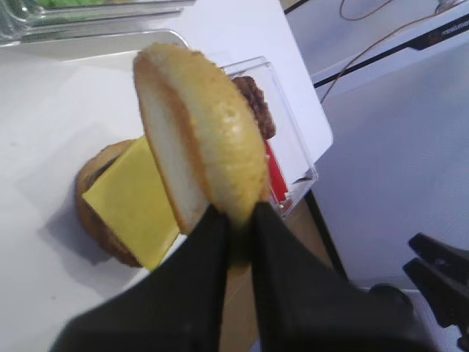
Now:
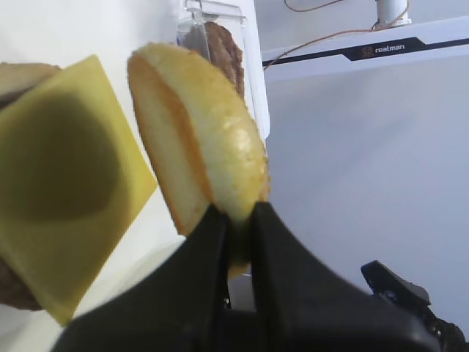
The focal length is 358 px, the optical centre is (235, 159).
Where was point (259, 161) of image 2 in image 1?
moved
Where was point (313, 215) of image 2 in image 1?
[436, 214]
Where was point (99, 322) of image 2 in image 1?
on the gripper
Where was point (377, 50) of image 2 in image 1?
[444, 33]
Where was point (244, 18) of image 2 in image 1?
[268, 63]
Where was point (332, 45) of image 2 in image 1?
[396, 41]
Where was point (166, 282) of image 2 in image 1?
on the gripper
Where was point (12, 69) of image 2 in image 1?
[113, 147]
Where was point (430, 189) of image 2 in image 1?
out of view
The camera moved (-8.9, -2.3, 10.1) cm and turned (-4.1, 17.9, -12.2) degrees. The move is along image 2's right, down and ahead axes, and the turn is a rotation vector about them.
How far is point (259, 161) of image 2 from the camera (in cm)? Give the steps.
Same point in image 1: it moved, so can't triangulate
Depth by eye ≈ 11.3 cm
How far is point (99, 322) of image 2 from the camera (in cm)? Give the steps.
Same point in image 1: it moves with the camera, so can't triangulate
Depth by eye ≈ 5.4 cm
